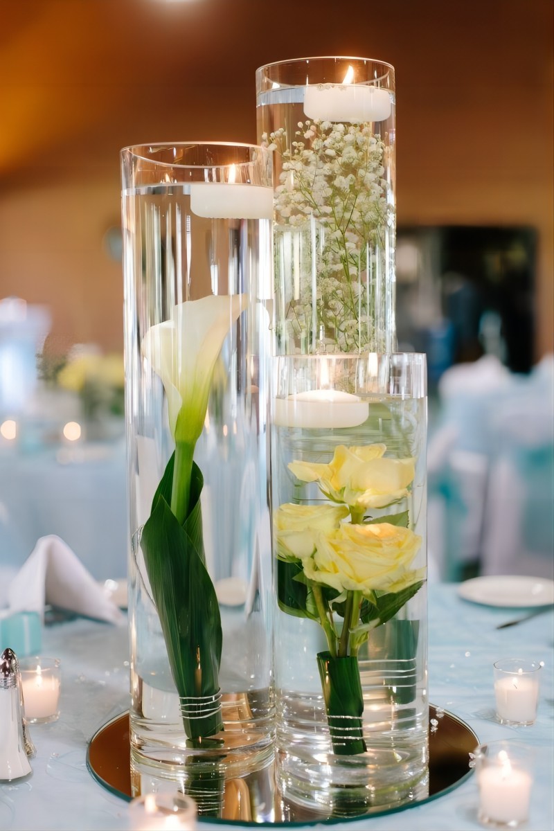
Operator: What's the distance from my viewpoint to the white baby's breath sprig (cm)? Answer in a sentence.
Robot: The depth of the white baby's breath sprig is 98.4 cm.
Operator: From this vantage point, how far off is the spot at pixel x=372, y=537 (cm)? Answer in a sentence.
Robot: The scene depth at the spot at pixel x=372, y=537 is 95.3 cm.
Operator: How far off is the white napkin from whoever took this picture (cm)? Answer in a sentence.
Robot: The photo places the white napkin at a depth of 149.6 cm.
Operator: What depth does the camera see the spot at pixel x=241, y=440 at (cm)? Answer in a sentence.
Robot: The distance from the camera to the spot at pixel x=241, y=440 is 102.8 cm.
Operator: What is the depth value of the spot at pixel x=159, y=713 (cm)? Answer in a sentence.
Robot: From the viewpoint of this photo, the spot at pixel x=159, y=713 is 102.7 cm away.
